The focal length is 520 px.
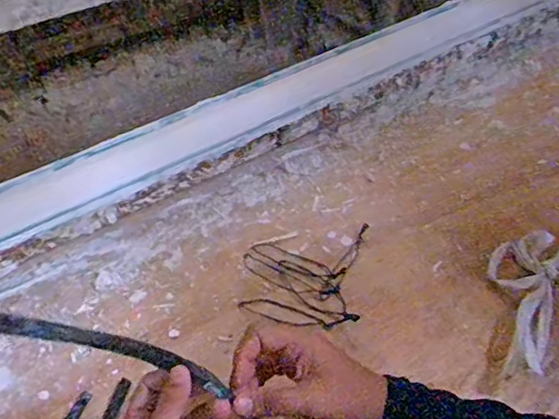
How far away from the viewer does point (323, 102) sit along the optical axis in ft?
2.36

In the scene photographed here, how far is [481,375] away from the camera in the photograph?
467 millimetres

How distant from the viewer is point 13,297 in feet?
1.92

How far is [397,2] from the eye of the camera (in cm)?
178.0

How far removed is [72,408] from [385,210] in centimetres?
39.7

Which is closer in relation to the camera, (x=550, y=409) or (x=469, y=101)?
(x=550, y=409)

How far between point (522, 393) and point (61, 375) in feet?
1.41

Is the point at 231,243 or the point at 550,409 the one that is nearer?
the point at 550,409

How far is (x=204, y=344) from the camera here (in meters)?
0.52

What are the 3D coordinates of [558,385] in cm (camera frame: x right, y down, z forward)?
(25.1, 15.8, 45.7)

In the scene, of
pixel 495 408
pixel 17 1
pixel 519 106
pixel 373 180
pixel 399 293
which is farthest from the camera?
pixel 17 1

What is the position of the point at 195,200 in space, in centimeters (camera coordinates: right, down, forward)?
(-10.7, -1.1, 66.4)

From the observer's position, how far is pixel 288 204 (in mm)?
650

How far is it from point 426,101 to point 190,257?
42.8 cm

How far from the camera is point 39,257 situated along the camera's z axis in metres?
0.61

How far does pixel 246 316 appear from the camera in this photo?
539 millimetres

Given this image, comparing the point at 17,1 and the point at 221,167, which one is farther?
the point at 17,1

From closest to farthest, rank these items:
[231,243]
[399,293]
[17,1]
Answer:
1. [399,293]
2. [231,243]
3. [17,1]

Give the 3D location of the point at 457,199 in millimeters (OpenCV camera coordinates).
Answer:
(226, -12, 649)

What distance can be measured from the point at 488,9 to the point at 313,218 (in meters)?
0.54

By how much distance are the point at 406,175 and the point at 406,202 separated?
57 millimetres

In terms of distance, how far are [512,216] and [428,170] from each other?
127mm

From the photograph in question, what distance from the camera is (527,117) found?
30.00 inches
